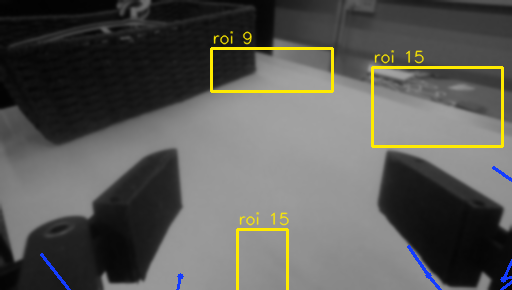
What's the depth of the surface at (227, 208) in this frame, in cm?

25.6

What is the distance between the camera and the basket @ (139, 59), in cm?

37.0

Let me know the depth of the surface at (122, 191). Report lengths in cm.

7.0

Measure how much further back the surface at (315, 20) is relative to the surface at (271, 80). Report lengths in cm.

125.6

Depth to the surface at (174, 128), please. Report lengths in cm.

37.3

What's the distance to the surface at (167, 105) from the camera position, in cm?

42.8

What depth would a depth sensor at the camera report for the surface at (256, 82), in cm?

50.5

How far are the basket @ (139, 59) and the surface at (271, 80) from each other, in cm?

24.3

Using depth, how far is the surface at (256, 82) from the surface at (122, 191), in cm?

45.5

